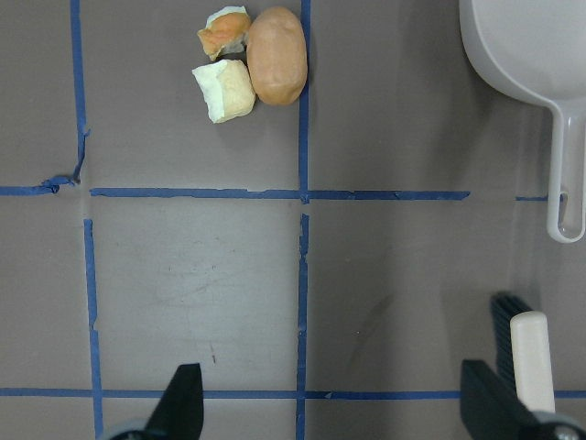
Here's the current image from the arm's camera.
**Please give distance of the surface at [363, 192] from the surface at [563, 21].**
27.2 cm

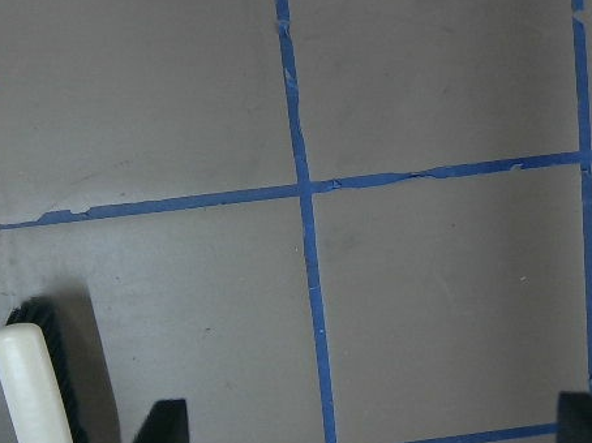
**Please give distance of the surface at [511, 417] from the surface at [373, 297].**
16.4 cm

